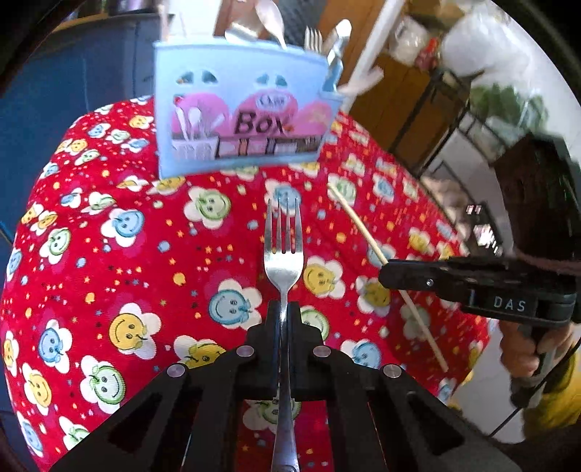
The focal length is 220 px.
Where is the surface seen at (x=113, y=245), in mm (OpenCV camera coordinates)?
(-133, -2, 136)

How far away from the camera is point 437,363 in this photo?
6.20 inches

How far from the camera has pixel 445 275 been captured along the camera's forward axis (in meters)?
0.113

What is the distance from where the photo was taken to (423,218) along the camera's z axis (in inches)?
10.53

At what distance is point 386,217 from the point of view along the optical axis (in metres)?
0.246

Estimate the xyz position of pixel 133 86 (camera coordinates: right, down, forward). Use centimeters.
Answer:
(-69.5, -74.0, 63.6)

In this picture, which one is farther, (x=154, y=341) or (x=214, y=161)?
(x=214, y=161)

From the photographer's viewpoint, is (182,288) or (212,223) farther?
(212,223)

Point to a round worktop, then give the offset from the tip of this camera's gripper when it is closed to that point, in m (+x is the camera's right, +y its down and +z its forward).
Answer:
(109, 218), offset (-0.146, -0.060, 0.012)

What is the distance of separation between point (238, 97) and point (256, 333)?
17.2 cm

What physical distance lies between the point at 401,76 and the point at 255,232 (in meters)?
1.121

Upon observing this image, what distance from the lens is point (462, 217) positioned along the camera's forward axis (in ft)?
1.318

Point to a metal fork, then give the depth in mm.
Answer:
(283, 265), 135 mm

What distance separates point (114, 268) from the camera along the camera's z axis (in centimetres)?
13.2

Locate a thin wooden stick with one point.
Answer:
(357, 221)

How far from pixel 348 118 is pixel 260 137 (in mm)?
317

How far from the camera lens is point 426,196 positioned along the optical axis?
318 mm

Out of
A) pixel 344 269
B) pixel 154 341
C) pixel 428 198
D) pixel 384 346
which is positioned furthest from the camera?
pixel 428 198

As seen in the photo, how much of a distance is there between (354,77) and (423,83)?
61.8 centimetres

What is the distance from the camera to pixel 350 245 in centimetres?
20.7

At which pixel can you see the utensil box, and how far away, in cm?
(239, 108), 15.9 cm
